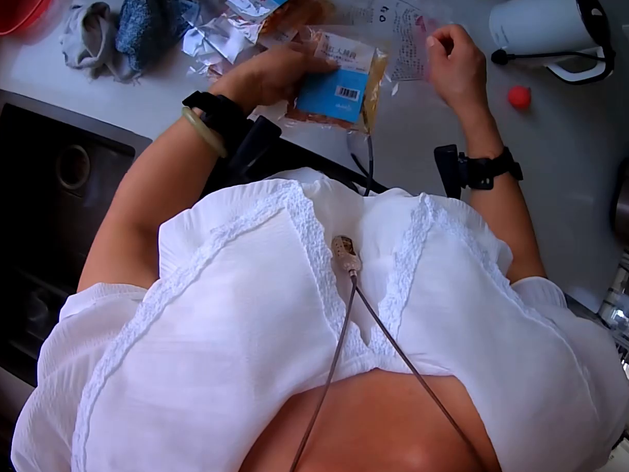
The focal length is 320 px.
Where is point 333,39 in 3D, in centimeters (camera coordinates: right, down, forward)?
(2.3, -25.8, 35.8)

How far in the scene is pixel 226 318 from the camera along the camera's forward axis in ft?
0.502

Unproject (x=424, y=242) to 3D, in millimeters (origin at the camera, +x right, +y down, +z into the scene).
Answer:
(69, 4, 191)

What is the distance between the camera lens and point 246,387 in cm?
12.7

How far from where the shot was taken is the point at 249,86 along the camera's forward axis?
1.003 ft

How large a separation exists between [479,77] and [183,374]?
38.9cm

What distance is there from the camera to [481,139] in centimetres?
30.9

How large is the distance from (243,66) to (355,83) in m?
0.141

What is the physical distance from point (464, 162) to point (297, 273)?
291 mm

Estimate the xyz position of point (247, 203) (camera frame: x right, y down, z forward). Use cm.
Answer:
(-4.2, -2.0, 19.5)

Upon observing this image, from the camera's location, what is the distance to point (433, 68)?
316 millimetres

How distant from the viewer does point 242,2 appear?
36.4 centimetres

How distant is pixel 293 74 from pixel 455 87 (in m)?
0.185

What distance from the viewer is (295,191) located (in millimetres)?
185

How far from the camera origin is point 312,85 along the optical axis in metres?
0.368

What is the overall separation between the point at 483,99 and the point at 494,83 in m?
0.335

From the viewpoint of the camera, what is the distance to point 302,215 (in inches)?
7.17

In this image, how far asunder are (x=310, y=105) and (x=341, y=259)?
0.242 m
